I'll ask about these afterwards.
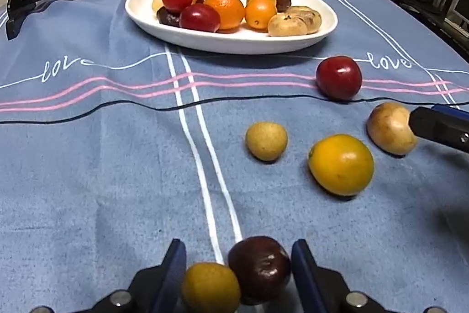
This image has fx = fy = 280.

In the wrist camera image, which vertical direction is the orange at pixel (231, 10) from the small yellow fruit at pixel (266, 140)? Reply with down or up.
Up.
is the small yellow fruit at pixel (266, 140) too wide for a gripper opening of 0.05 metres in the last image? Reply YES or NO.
NO.
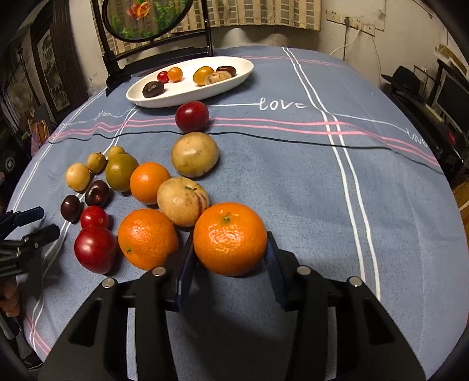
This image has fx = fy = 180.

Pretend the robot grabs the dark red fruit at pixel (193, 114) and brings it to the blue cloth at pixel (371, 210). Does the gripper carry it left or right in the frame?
Right.
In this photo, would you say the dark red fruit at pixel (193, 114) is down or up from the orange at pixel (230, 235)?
Up.
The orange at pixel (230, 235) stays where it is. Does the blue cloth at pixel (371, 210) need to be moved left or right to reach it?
Left.
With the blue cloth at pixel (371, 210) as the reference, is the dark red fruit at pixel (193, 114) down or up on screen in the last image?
Up.
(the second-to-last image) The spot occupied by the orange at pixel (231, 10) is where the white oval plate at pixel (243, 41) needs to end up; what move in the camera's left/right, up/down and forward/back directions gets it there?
Left by 0.012 metres, up by 0.056 metres, forward by 0.035 metres.
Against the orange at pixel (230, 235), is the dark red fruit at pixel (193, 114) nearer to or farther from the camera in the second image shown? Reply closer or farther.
Farther.
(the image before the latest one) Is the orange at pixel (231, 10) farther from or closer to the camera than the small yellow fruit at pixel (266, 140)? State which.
Farther.
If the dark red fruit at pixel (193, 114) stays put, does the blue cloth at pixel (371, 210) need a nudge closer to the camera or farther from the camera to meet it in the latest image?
Farther.
